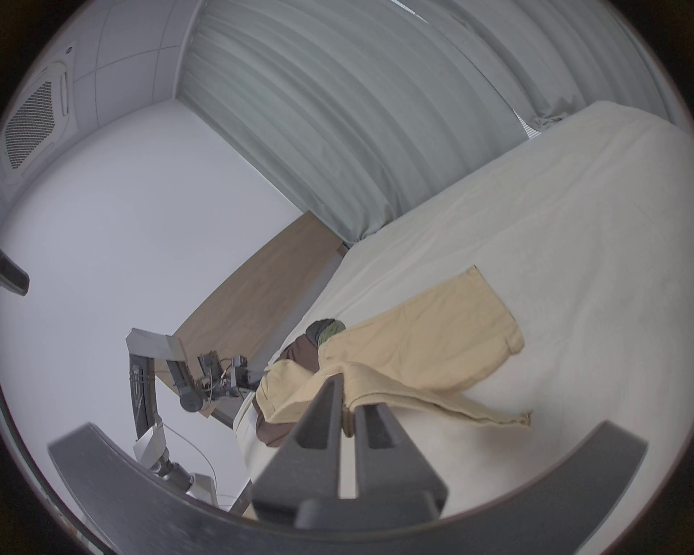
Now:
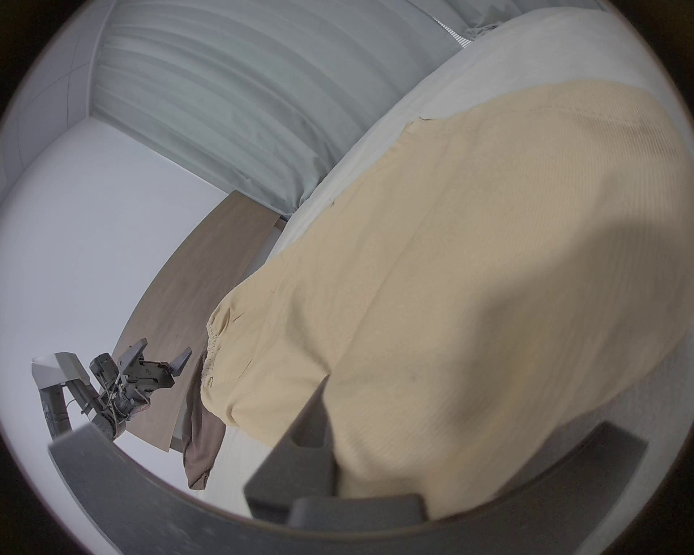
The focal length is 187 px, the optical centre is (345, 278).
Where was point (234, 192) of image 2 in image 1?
[308, 212]
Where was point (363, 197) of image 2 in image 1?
[442, 299]
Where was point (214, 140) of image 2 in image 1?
[301, 164]
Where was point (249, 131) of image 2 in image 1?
[334, 167]
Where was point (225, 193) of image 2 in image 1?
[300, 211]
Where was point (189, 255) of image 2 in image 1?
[265, 260]
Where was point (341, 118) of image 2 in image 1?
[415, 177]
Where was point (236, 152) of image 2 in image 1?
[318, 180]
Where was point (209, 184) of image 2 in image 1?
[287, 199]
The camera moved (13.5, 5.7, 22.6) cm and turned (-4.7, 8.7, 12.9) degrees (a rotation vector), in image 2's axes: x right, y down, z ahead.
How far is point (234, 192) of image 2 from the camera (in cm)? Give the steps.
In image 1: (308, 212)
Lens distortion: too large to triangulate
Depth by eye: about 112.9 cm
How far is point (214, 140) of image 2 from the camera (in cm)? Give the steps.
In image 1: (301, 164)
Lens distortion: too large to triangulate
Depth by eye: about 85.8 cm
